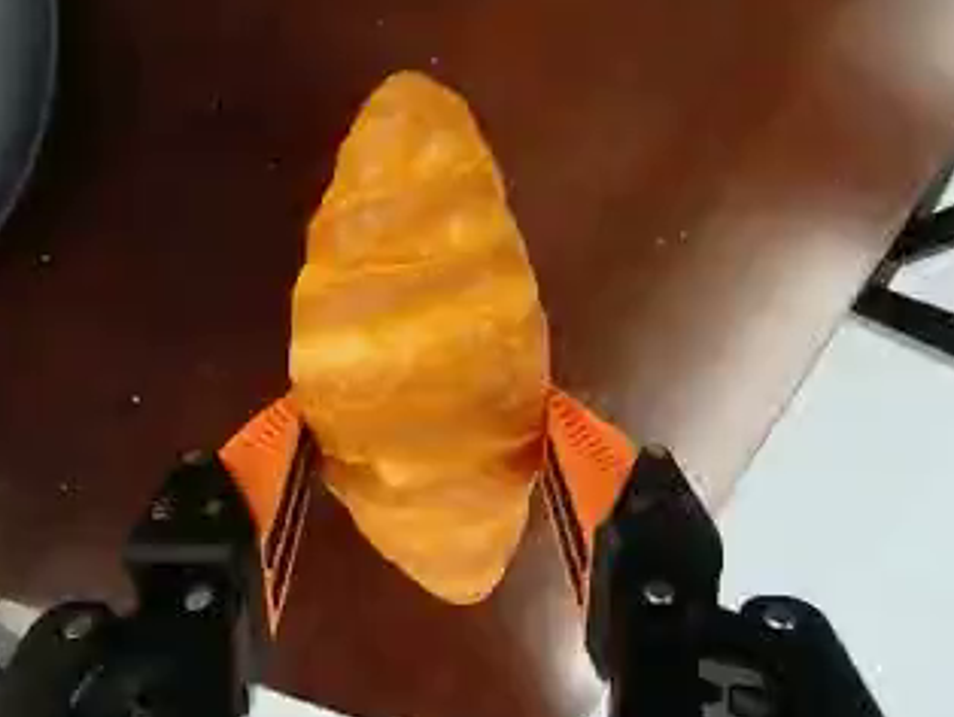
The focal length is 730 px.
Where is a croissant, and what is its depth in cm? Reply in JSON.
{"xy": [420, 311], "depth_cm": 15.9}
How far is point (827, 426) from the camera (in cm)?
110.5
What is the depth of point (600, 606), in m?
0.14
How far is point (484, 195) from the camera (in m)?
0.16
